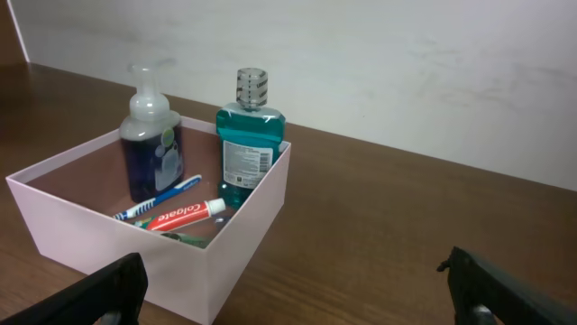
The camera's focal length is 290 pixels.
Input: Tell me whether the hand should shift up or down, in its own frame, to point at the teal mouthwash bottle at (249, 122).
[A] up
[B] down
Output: [B]
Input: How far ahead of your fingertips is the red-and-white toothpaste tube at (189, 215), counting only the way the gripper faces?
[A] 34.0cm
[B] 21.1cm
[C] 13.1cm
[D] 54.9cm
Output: [B]
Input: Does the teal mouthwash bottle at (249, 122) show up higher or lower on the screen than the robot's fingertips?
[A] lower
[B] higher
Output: [B]
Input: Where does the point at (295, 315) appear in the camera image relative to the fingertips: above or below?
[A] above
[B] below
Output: [B]
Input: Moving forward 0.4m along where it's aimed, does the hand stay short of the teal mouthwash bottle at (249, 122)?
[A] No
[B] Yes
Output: [A]
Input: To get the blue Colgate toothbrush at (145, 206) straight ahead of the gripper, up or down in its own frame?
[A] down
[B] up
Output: [A]
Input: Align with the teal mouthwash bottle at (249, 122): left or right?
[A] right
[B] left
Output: [B]
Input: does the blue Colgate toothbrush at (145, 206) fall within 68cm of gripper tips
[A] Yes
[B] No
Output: [A]
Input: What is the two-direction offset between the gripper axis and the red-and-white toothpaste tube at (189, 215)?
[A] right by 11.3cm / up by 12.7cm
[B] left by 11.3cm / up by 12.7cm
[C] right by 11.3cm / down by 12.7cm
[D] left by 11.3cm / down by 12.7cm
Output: [D]
